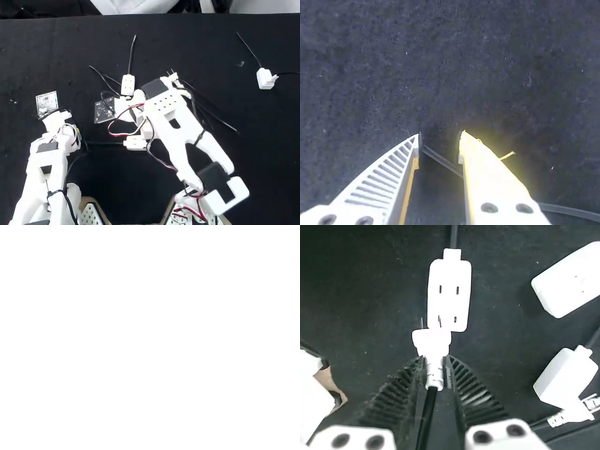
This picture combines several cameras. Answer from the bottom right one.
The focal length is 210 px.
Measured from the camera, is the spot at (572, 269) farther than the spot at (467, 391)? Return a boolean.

true

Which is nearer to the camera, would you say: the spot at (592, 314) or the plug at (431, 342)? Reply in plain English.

Comparing the spot at (592, 314) and the plug at (431, 342), the smaller distance from the camera belongs to the plug at (431, 342).

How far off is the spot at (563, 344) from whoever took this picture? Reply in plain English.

The estimated depth of the spot at (563, 344) from the camera is 18.1 centimeters.

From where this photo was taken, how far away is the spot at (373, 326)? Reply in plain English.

From the viewpoint of this photo, the spot at (373, 326) is 18.2 centimeters away.

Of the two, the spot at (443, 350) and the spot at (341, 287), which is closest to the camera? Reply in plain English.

Measured from the camera, the closer of the spot at (443, 350) and the spot at (341, 287) is the spot at (443, 350).

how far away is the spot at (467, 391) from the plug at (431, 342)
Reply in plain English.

The Euclidean distance from the plug at (431, 342) to the spot at (467, 391) measures 4.8 centimeters.

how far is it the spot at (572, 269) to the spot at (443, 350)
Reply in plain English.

The segment joining the spot at (572, 269) and the spot at (443, 350) has a length of 9.6 centimeters.

